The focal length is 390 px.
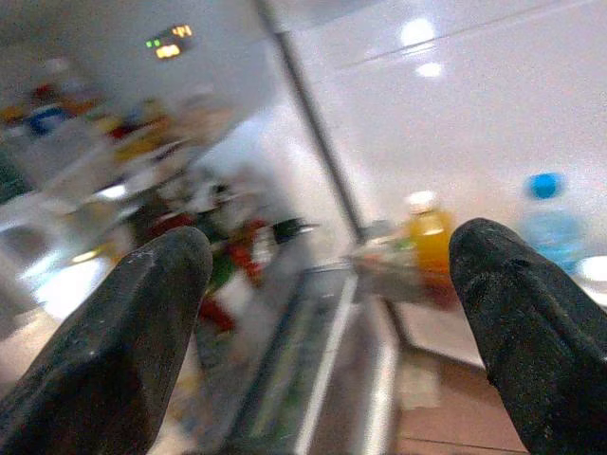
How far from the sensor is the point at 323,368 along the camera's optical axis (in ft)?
2.127

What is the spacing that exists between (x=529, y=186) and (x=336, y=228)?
41.7 centimetres

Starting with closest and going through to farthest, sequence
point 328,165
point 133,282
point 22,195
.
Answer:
1. point 133,282
2. point 22,195
3. point 328,165

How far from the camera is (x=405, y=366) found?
3.097 feet

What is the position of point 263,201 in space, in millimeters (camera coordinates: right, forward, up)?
(-85, 810, 51)

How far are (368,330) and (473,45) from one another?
593mm

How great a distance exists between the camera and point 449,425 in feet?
2.744

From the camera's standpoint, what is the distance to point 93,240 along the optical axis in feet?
1.806

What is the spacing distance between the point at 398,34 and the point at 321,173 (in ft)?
0.905

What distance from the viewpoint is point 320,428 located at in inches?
22.95

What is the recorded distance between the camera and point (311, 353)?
70.3cm

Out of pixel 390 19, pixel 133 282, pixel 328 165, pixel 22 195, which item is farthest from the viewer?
pixel 328 165

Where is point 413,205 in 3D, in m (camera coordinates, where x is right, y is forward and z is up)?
(0.148, 0.522, 0.028)

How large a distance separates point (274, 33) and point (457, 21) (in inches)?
10.45

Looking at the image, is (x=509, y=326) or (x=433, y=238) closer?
(x=509, y=326)

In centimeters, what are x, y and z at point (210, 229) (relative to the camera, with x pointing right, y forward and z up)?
(-17.9, 73.9, -0.8)

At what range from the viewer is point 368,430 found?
0.782 m

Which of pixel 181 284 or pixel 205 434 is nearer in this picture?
pixel 181 284

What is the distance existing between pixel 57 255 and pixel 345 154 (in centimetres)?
45.3

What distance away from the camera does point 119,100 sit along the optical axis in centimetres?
78.8

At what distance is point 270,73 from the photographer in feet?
2.089

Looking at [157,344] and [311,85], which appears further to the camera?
[311,85]

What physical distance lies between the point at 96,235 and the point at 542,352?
1.965 ft
